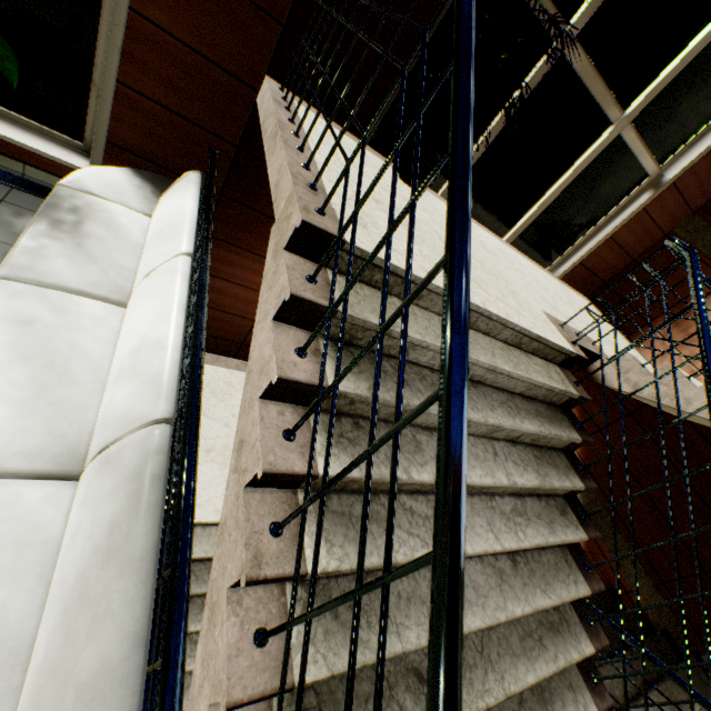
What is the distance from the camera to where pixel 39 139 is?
3047 mm

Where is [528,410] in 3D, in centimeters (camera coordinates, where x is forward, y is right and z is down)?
(246, 120, 38)

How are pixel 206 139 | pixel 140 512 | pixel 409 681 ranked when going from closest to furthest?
pixel 140 512 → pixel 409 681 → pixel 206 139

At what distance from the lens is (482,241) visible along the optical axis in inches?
150

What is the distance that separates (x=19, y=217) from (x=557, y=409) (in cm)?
453

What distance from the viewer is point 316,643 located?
1.31 m

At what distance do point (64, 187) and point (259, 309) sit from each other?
6.59 feet

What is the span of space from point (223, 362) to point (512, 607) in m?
4.59

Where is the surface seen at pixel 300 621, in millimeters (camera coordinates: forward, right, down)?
(1052, -163, 787)

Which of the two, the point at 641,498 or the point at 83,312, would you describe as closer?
the point at 83,312

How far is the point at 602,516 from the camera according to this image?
536cm

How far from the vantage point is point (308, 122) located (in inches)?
108

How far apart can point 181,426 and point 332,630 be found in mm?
1077

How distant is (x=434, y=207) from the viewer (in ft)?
11.6

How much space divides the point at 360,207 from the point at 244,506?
1197 millimetres

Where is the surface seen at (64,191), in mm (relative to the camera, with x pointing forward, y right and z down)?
(2451, -2003, -1130)

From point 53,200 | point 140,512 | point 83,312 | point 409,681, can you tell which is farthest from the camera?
point 53,200

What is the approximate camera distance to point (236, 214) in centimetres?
384

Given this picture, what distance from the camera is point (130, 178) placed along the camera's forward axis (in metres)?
2.90

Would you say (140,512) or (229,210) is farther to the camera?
(229,210)

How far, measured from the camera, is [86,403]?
162cm

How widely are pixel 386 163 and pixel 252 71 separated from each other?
2.60 meters
